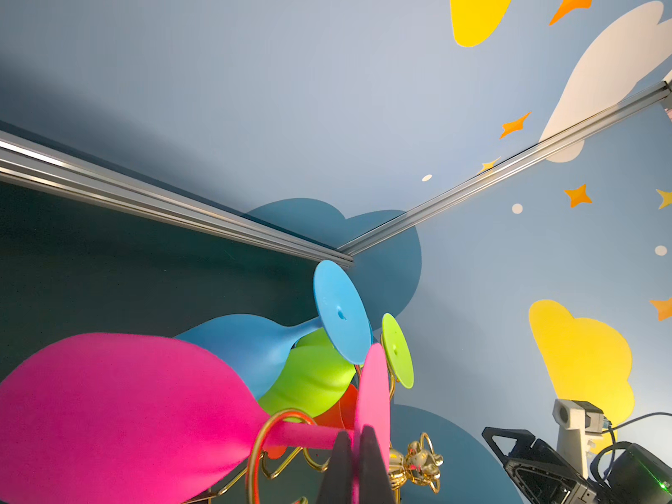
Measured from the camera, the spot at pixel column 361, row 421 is 88 mm away.
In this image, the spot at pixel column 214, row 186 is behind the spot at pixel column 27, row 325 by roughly 193 mm.
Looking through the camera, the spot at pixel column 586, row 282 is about 654 mm away.
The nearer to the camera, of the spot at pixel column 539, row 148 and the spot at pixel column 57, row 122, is the spot at pixel column 57, row 122.
